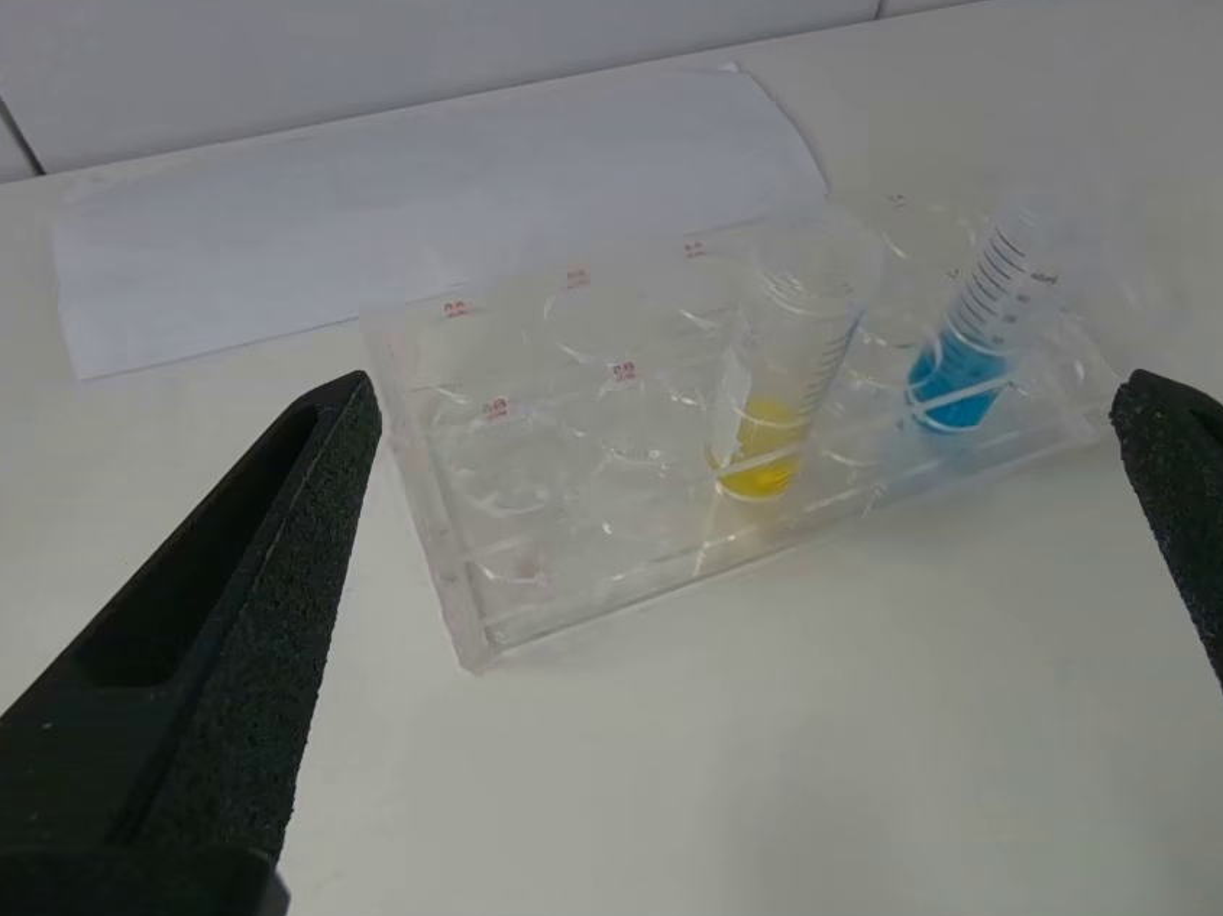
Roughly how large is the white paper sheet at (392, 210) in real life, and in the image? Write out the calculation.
Physical size ≈ 30.9 cm
Endpoints: (60, 291), (784, 116)
Size in pixels = √((784 - 60)² + (291 - 116)²) = 745 px
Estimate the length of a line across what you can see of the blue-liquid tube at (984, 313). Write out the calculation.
Physical size ≈ 2.4 cm
Endpoints: (953, 298), (1028, 335)
Size in pixels = √((1028 - 953)² + (335 - 298)²) = 84 px
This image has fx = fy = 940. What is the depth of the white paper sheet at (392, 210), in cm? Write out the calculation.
Distance from the camera = focal length · physical size / size in pixels = 940 · 30.9 / 745 = 39.0 cm
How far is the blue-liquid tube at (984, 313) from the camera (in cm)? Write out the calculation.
Distance from the camera = focal length · physical size / size in pixels = 940 · 2.4 / 84 = 26.9 cm
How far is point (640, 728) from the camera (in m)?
0.279
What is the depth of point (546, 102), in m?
0.428
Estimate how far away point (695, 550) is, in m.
0.310
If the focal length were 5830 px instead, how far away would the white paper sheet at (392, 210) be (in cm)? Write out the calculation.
Distance from the camera = focal length · physical size / size in pixels = 5830 · 30.9 / 745 = 241.8 cm
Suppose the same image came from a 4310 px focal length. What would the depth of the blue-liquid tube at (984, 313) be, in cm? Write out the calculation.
Distance from the camera = focal length · physical size / size in pixels = 4310 · 2.4 / 84 = 123.1 cm
